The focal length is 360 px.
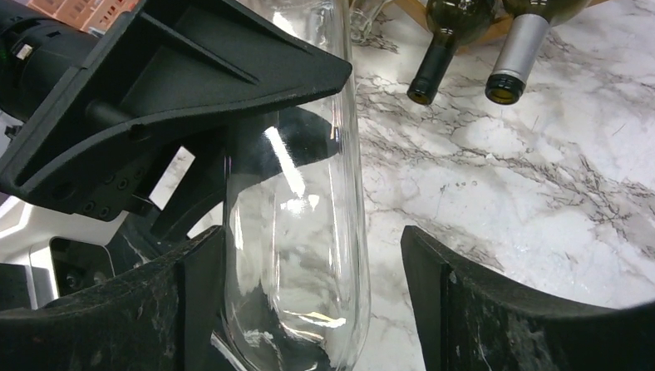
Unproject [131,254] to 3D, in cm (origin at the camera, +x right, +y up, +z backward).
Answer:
(-28.2, -10.0, -51.7)

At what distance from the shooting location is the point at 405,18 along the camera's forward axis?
0.505 meters

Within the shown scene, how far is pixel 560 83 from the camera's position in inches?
16.61

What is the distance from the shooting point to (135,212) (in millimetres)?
194

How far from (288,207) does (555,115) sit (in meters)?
0.403

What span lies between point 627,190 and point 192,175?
42.7 centimetres

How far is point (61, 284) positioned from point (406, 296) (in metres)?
0.331

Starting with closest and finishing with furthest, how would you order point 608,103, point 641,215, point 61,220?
point 61,220
point 641,215
point 608,103

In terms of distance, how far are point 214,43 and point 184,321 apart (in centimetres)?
10.3

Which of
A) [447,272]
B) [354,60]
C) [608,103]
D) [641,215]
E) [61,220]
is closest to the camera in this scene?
[447,272]

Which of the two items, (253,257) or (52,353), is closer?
(52,353)

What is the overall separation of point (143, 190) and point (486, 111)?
391 mm

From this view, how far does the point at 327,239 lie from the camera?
13.6 centimetres

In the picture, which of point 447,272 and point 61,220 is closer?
point 447,272

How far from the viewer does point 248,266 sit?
13.8 centimetres

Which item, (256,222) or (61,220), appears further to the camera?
(61,220)

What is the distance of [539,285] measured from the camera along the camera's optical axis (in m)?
0.372

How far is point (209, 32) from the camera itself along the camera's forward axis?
0.143 metres

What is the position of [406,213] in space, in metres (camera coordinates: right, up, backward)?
(0.094, -0.033, -0.430)

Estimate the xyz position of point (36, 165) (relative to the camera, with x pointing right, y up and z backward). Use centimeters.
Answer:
(-9.7, 0.7, -12.0)

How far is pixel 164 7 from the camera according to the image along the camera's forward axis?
137 mm

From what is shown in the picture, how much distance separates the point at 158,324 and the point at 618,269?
0.431m

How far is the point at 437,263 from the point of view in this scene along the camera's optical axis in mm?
101
